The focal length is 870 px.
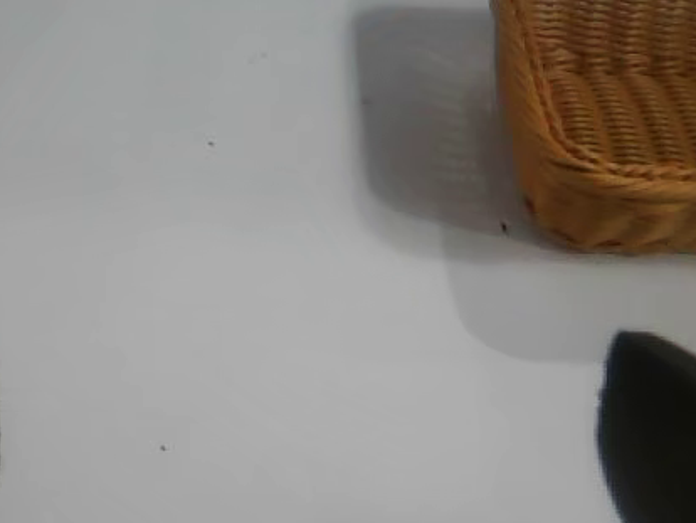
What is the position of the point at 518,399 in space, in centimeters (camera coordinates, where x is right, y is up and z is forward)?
(7.9, -6.3, 41.1)

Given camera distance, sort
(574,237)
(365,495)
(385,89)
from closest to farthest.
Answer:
(365,495) < (574,237) < (385,89)

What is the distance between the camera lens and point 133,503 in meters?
0.358

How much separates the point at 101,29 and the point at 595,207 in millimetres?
314

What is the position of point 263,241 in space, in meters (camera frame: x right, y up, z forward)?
(-0.044, 0.010, 0.444)

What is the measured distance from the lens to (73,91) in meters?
0.490

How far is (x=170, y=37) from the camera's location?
526 mm

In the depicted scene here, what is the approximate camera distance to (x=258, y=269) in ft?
1.424

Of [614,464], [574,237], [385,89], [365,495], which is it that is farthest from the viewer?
[385,89]

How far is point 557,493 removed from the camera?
15.23 inches

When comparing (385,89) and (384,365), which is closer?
(384,365)

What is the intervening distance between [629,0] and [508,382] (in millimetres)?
250

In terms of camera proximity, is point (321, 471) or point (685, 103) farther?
point (685, 103)

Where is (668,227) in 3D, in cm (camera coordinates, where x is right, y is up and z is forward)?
(14.7, 1.6, 40.8)

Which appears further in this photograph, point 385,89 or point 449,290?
point 385,89

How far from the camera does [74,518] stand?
351mm

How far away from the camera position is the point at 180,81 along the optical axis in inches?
19.90

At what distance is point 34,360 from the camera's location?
38.8cm

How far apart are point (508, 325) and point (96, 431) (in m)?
0.200

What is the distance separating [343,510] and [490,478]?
0.218 feet

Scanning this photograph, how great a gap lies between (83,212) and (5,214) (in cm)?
3.8

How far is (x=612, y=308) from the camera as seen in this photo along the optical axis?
1.467 ft

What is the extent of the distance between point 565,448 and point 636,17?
27.1 centimetres
